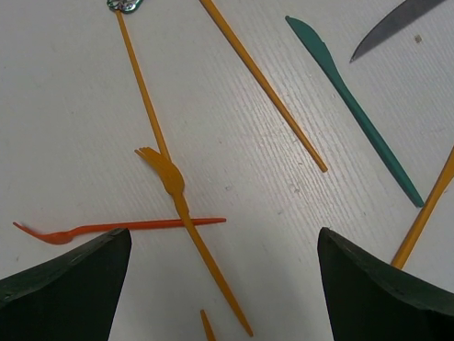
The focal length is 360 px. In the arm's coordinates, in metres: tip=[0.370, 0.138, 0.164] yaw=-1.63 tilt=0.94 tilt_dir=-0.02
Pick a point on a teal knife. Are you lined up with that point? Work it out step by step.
Teal knife: pixel (352, 110)
Going straight down, the gripper lands at: (241, 227)
Error right in the picture ≈ 0.090 m
Error up in the picture ≈ 0.095 m
Picture right, in the arm's axes = (cos(yaw), sin(yaw)) = (cos(-1.63), sin(-1.63)) = (-0.059, -0.998)
Picture up, in the arm's axes = (-sin(yaw), cos(yaw)) = (0.998, -0.059)
Move = error right * picture right + error up * picture up = 0.090 * (-0.059, -0.998) + 0.095 * (0.998, -0.059) = (0.090, -0.095) m
Goal = tip + move = (0.370, 0.138) + (0.090, -0.095) = (0.460, 0.043) m
Length of the move = sqrt(0.090^2 + (-0.095)^2) = 0.131 m
Lined up (within 0.02 m)? 0.131 >= 0.02, so no
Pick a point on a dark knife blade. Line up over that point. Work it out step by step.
Dark knife blade: pixel (413, 10)
Going straight down, the gripper lands at: (241, 227)
Error right in the picture ≈ 0.139 m
Error up in the picture ≈ 0.176 m
Picture right, in the arm's axes = (cos(yaw), sin(yaw)) = (cos(-1.63), sin(-1.63)) = (-0.059, -0.998)
Picture up, in the arm's axes = (-sin(yaw), cos(yaw)) = (0.998, -0.059)
Move = error right * picture right + error up * picture up = 0.139 * (-0.059, -0.998) + 0.176 * (0.998, -0.059) = (0.167, -0.149) m
Goal = tip + move = (0.370, 0.138) + (0.167, -0.149) = (0.537, -0.011) m
Length of the move = sqrt(0.167^2 + (-0.149)^2) = 0.224 m
Lined up to begin with (within 0.02 m)? 0.224 >= 0.02, so no
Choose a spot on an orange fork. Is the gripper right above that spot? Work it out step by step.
Orange fork: pixel (164, 171)
Going straight down, the gripper lands at: (241, 227)
Error right in the picture ≈ -0.063 m
Error up in the picture ≈ 0.045 m
Picture right, in the arm's axes = (cos(yaw), sin(yaw)) = (cos(-1.63), sin(-1.63)) = (-0.059, -0.998)
Picture up, in the arm's axes = (-sin(yaw), cos(yaw)) = (0.998, -0.059)
Move = error right * picture right + error up * picture up = -0.063 * (-0.059, -0.998) + 0.045 * (0.998, -0.059) = (0.049, 0.060) m
Goal = tip + move = (0.370, 0.138) + (0.049, 0.060) = (0.419, 0.198) m
Length of the move = sqrt(0.049^2 + 0.060^2) = 0.077 m
Lined up (within 0.02 m)? 0.077 >= 0.02, so no
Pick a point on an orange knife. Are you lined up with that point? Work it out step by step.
Orange knife: pixel (445, 179)
Going straight down, the gripper lands at: (241, 227)
Error right in the picture ≈ 0.162 m
Error up in the picture ≈ 0.039 m
Picture right, in the arm's axes = (cos(yaw), sin(yaw)) = (cos(-1.63), sin(-1.63)) = (-0.059, -0.998)
Picture up, in the arm's axes = (-sin(yaw), cos(yaw)) = (0.998, -0.059)
Move = error right * picture right + error up * picture up = 0.162 * (-0.059, -0.998) + 0.039 * (0.998, -0.059) = (0.029, -0.164) m
Goal = tip + move = (0.370, 0.138) + (0.029, -0.164) = (0.399, -0.026) m
Length of the move = sqrt(0.029^2 + (-0.164)^2) = 0.167 m
Lined up (within 0.02 m)? 0.167 >= 0.02, so no
